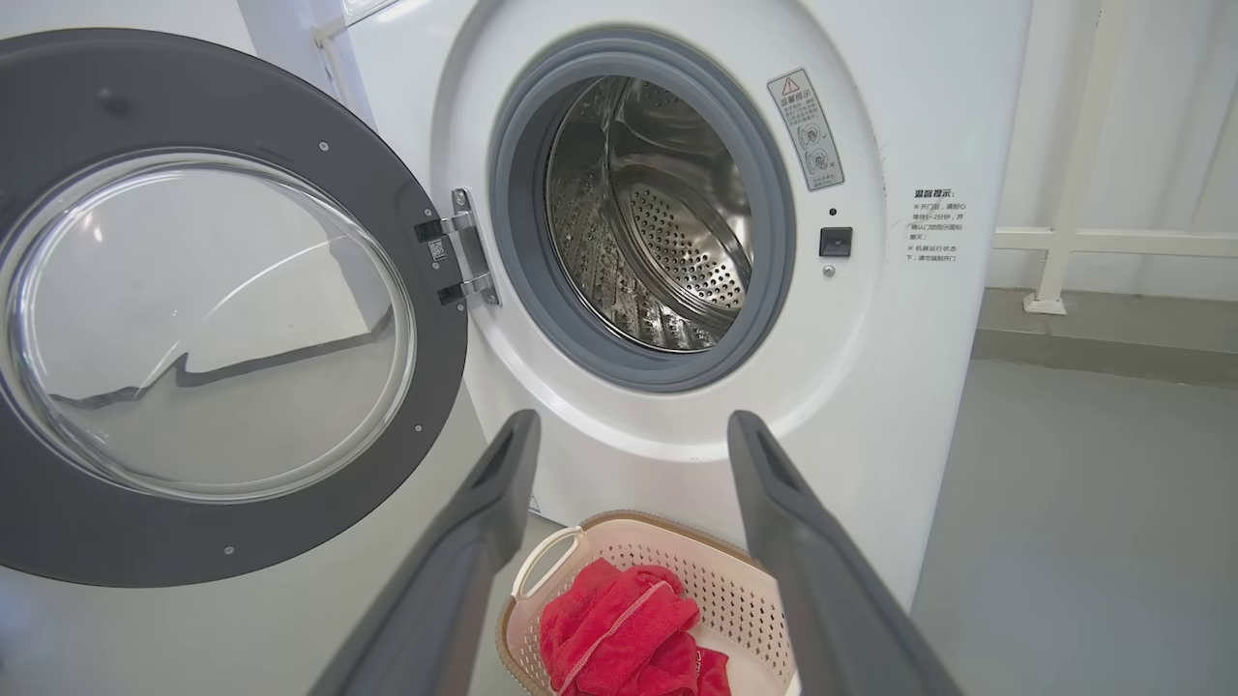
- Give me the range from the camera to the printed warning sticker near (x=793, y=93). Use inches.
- approximately 12.2 in
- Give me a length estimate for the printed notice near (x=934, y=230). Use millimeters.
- approximately 45 mm
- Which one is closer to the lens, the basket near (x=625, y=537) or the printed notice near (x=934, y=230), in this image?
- the printed notice
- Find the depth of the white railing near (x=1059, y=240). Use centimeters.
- approximately 83.4 cm
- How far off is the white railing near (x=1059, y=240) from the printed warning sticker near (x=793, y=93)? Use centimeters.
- approximately 86.3 cm
